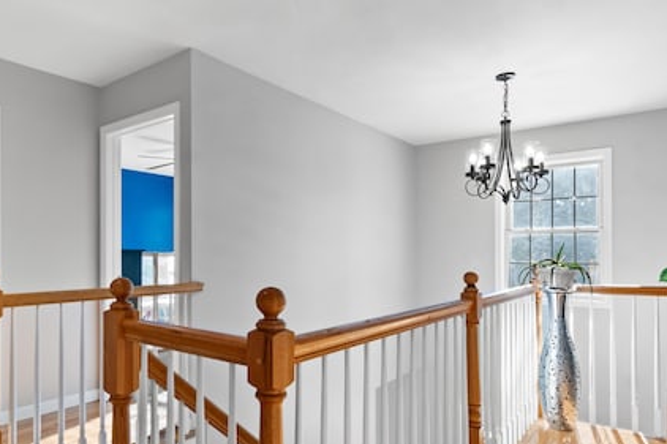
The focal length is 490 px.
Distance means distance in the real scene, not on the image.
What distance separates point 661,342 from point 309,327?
9.71ft

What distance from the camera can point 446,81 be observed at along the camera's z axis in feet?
12.4

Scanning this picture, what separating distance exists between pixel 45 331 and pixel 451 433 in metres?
2.82

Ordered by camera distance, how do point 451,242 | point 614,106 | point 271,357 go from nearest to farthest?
point 271,357 < point 614,106 < point 451,242

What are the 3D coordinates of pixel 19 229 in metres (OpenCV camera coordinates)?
(-2.14, 0.05, 3.15)

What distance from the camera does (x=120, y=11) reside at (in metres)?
2.63

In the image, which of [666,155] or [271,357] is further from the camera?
[666,155]

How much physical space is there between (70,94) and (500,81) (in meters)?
3.16

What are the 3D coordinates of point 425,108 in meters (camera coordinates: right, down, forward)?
(0.78, -0.97, 4.44)

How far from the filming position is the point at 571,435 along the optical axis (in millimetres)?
3042

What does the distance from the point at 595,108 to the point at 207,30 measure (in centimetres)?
339

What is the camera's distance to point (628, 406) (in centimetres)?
444

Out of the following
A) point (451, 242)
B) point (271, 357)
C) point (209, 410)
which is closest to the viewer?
point (271, 357)

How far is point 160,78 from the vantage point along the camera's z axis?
10.8ft

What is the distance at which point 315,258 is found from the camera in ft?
13.4

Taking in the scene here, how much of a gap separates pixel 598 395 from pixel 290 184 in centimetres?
346

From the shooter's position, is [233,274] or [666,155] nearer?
[233,274]

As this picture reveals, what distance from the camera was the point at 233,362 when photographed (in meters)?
1.06

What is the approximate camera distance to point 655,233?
4.51 m

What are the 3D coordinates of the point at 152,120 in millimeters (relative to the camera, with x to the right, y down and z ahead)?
(-1241, -682, 3294)

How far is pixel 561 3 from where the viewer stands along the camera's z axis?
107 inches

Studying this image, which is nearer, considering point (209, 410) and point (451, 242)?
point (209, 410)

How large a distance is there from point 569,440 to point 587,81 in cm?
252
